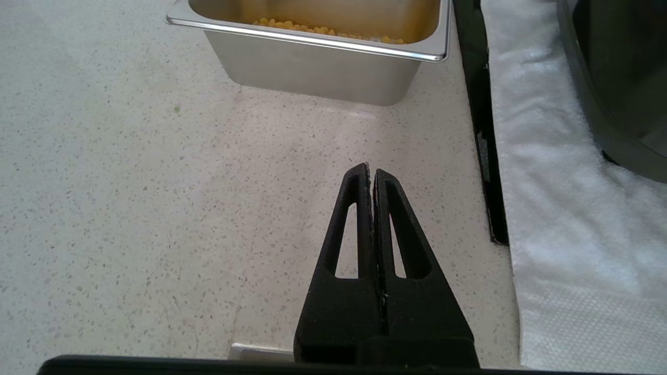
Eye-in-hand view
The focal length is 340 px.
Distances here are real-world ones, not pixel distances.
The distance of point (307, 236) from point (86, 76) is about 29.5 cm.
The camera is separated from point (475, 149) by 30.6 cm.
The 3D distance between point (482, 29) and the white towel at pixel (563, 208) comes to 22.2 cm.
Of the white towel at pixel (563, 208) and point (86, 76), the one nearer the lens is the white towel at pixel (563, 208).
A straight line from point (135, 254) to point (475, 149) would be 30.2 cm long.
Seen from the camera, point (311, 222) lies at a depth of 27.8 cm.
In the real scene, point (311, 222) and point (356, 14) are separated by 22.1 cm, point to point.
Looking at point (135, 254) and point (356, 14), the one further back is point (356, 14).
